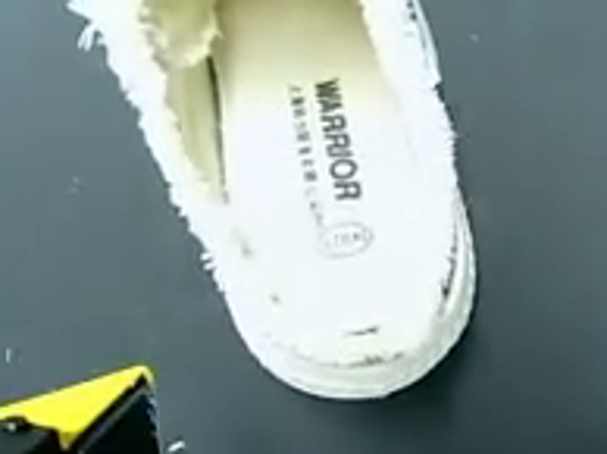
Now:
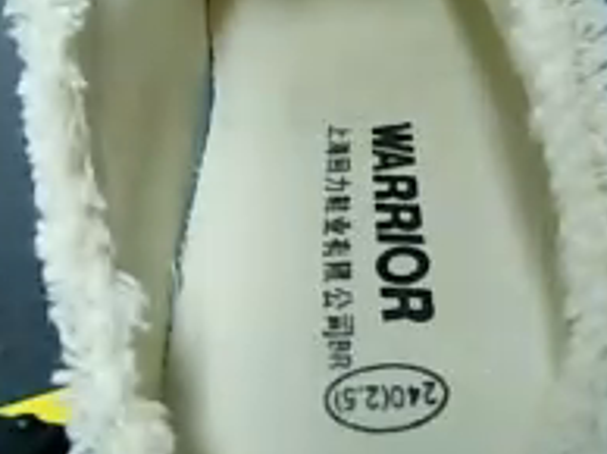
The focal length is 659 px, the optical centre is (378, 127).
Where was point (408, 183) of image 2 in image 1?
[340, 119]
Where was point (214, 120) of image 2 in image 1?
[225, 79]
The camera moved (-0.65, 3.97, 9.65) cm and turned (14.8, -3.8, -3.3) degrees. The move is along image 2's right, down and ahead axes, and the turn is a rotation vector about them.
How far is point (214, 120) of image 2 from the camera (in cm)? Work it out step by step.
In image 1: (225, 79)
Lens distortion: small
Without the rotation = (225, 79) rotated by (-14.8, 3.8, 3.3) degrees = (267, 243)
Parallax in y = 243 - 120 = 123 px
Pixels from centre = 243 - 127 = 116 px
Depth = (focal length * move down - pixels from centre * move ahead) / parallax = (659 * 3.97 - 116 * 9.65) / 123 = (2616.23 - 1119.4) / 123 = 1496.83 / 123 = 12.2 cm
